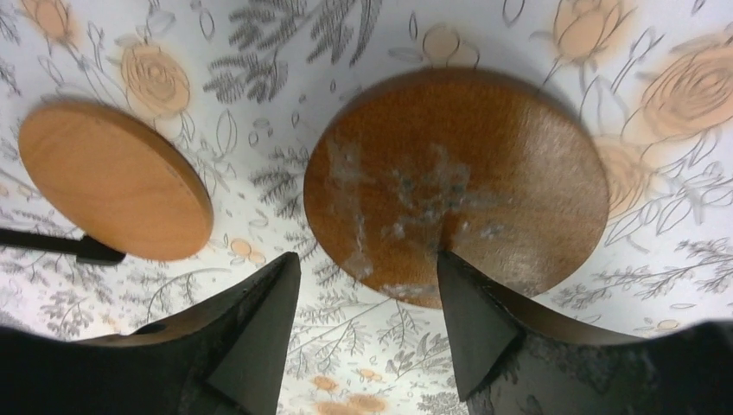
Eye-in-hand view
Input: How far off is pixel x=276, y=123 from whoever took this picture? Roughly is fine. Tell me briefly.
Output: Its depth is about 139 millimetres.
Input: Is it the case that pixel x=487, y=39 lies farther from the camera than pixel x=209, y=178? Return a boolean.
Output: false
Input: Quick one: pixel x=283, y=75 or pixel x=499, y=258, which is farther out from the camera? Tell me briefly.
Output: That's pixel x=499, y=258.
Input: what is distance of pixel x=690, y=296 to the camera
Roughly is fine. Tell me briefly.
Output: Estimated at 155 millimetres.
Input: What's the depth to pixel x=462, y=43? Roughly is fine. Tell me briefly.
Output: 109 millimetres, roughly.
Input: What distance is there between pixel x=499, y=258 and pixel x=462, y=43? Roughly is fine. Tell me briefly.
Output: 81 millimetres or so.
